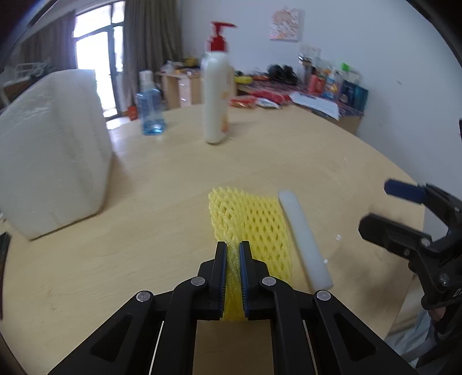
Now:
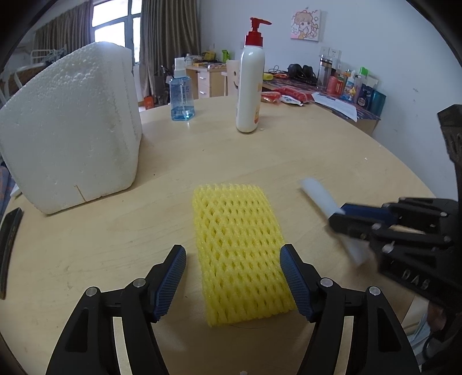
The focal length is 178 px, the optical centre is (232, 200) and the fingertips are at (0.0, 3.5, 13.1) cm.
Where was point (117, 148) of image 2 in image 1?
[81, 177]
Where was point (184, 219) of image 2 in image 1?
[145, 242]
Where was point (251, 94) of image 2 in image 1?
[215, 103]
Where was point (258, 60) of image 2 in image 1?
[221, 67]
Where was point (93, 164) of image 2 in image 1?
[61, 193]
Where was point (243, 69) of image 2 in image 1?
[208, 77]
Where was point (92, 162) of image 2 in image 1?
[61, 191]
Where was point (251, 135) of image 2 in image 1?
[219, 145]
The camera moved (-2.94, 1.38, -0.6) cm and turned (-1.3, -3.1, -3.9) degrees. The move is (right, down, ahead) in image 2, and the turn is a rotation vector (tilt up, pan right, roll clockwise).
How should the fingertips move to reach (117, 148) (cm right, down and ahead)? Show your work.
Same point in image 1: (81, 177)
Lens distortion: too large to triangulate
Depth by eye ≈ 14.0 cm
Right of the camera ≈ -11.0 cm
Down from the camera ≈ -5.0 cm
Offset = (right, down, depth) - fingertips = (-11.0, -5.0, 14.0) - (0.0, 3.5, 13.1) = (-11.0, -8.5, 0.9) cm
If I closed now, would that point be between the fingertips? no
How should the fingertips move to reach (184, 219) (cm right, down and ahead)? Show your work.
Same point in image 1: (145, 242)
Lens distortion: too large to triangulate
Depth by eye ≈ 15.5 cm
Right of the camera = (x - centre x) × depth / focal length = (184 - 232) × 15.5 / 178 = -4.2 cm
Down from the camera = (y - centre y) × depth / focal length = (219 - 200) × 15.5 / 178 = 1.7 cm
Offset = (right, down, depth) - fingertips = (-4.2, 1.7, 15.5) - (0.0, 3.5, 13.1) = (-4.2, -1.8, 2.4) cm
If I closed now, would that point be between the fingertips? no
